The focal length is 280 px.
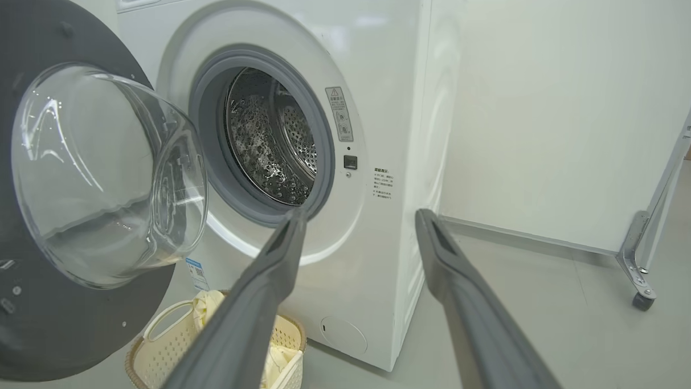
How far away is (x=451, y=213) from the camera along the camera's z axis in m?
1.058

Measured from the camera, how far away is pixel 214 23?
465mm

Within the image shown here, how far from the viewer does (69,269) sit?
0.978 ft

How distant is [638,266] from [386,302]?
0.925 m

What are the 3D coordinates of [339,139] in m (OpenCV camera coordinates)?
(-0.010, -0.087, 0.444)

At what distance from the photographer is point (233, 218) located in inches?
24.77

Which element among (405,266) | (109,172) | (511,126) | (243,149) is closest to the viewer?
(109,172)

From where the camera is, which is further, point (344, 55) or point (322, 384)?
point (322, 384)

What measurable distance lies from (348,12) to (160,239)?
0.384 m

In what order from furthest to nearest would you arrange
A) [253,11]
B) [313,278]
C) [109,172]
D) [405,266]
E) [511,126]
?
[511,126] > [313,278] > [405,266] > [253,11] > [109,172]

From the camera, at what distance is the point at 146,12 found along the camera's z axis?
0.496 metres

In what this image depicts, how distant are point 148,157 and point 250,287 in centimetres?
40.2

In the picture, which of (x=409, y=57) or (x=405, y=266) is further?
(x=405, y=266)

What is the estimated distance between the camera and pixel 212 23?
0.466 metres

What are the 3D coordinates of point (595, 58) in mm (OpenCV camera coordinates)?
(664, -361, 733)

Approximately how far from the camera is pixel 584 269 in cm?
91.6

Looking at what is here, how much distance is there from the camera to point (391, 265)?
46.6cm

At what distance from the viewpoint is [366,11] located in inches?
13.63

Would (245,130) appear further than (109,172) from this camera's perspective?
Yes

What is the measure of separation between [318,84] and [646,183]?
0.991 meters

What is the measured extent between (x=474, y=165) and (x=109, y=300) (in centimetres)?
99.5

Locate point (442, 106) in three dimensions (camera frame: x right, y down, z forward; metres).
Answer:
(0.188, -0.172, 0.556)

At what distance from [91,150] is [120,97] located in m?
0.082
